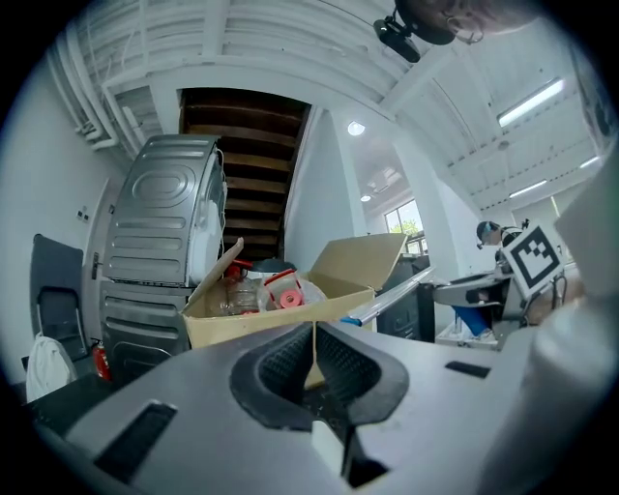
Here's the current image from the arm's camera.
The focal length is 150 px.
- Find the real distance, not the image one, between the surface at (339, 124) and the surface at (188, 313). In inches, please. Digits only.
= 60.4
- I need to know which is nearer the camera, the surface at (188, 313) or the surface at (338, 184).
= surface at (188, 313)
- What's the camera-distance offset of the surface at (429, 247) beyond the surface at (321, 306), in inches? Digits only.
= 28.3
- In this picture, how far from the camera is the surface at (339, 124), in inches? Digits only.
= 40.0
